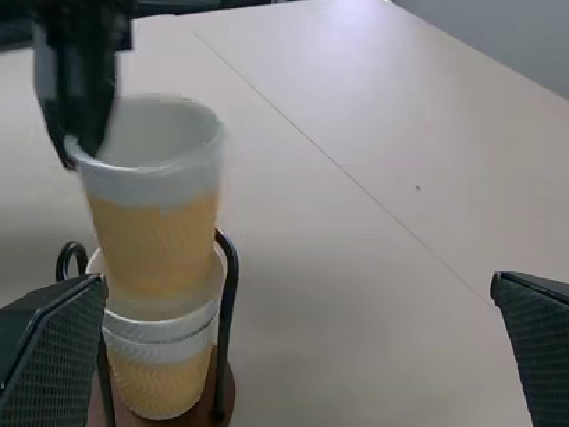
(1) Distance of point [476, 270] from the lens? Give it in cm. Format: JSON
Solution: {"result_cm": 47.4}
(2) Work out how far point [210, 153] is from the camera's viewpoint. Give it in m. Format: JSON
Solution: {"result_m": 0.219}
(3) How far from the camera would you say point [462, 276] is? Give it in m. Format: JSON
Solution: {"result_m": 0.467}
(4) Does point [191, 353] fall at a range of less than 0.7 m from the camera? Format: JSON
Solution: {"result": true}
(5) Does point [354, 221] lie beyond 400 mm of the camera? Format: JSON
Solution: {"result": true}
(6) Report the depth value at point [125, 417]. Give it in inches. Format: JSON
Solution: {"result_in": 12.5}
